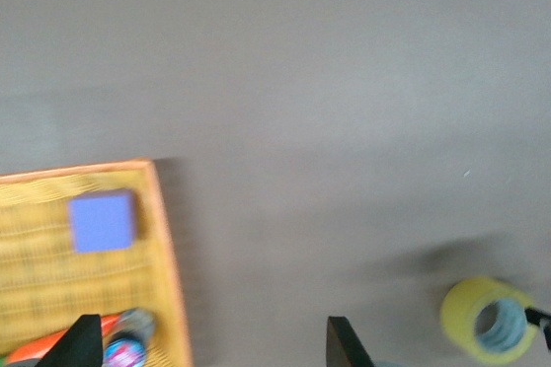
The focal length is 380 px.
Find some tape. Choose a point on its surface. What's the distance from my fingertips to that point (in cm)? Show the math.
Where the fingertips would meet: pixel (214, 339), depth ≈ 16.4 cm
Tape: pixel (484, 321), depth ≈ 56.1 cm
Ahead = object depth − fingertip depth = 56.1 − 16.4 = 39.7 cm
Right of the fingertips ≈ 37.5 cm
Down from the fingertips ≈ 12.5 cm
Distance = √(ahead² + right² + down²) = √(39.7² + 37.5² + 12.5²) = 56.0 cm
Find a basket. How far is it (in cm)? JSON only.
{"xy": [10, 283], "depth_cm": 48.2}
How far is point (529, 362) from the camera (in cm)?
58.2
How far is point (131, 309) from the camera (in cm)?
49.6
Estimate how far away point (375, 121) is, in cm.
51.5
